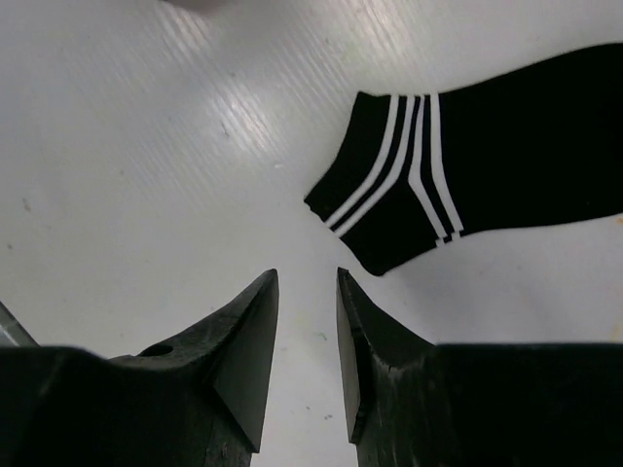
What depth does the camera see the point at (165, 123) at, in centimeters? 23.1 cm
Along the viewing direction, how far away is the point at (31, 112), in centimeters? 24.5 cm
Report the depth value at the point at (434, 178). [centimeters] 21.0 cm
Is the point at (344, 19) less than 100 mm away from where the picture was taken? no
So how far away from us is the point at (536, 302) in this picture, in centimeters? 22.5 cm
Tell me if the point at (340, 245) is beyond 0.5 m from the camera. no
